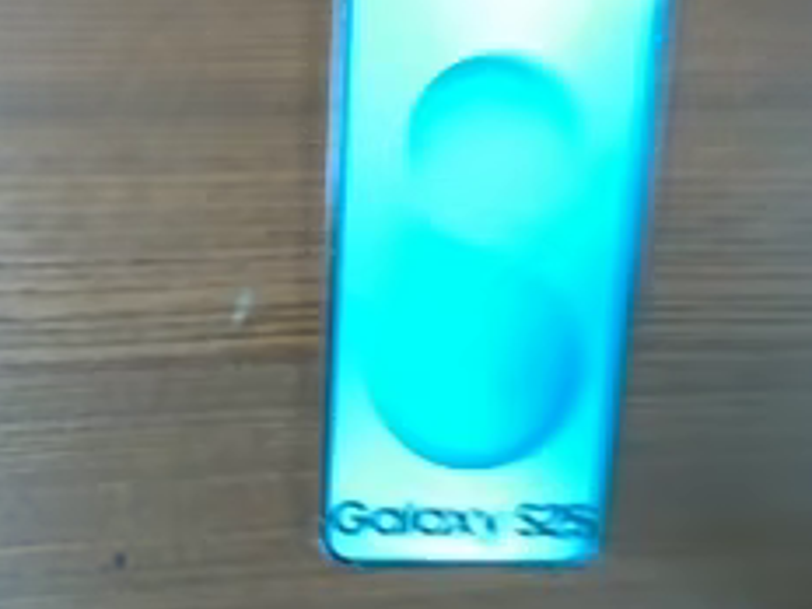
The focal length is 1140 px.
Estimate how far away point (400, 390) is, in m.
0.263
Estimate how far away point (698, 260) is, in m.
0.274
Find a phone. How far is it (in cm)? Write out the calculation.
Position in the image: (495, 71)
Edges: (335, 235), (639, 257)
Span in the image = √((639 - 335)² + (257 - 235)²) = 305 px
Real span ≈ 7.1 cm
Distance = focal length · real span / span in the image = 1140 · 7.1 / 305 = 26.5 cm
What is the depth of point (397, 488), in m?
0.271
